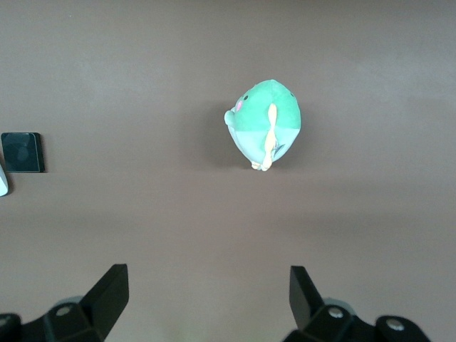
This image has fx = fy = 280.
The width of the plush toy is 4.6 inches.
Of the pair the plush toy and the mouse at x=3, y=183, the one farther out is the mouse.
